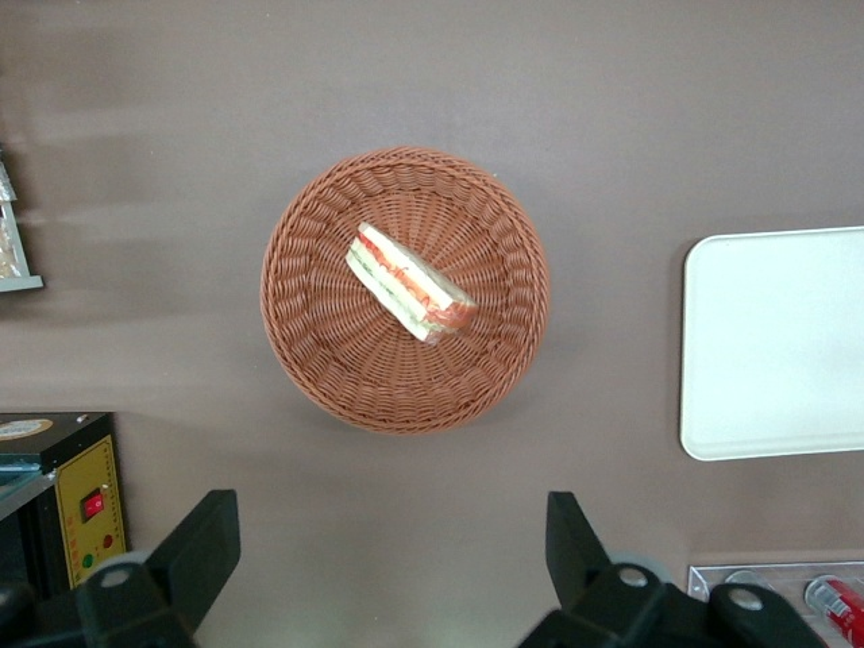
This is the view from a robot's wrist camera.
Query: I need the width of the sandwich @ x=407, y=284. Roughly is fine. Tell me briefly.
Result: 54 mm wide.
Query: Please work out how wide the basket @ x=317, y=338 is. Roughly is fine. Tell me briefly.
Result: Just about 292 mm.
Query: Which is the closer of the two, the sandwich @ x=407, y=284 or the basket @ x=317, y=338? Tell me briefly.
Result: It's the sandwich.
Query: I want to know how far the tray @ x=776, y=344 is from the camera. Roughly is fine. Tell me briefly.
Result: Looks like 604 mm.
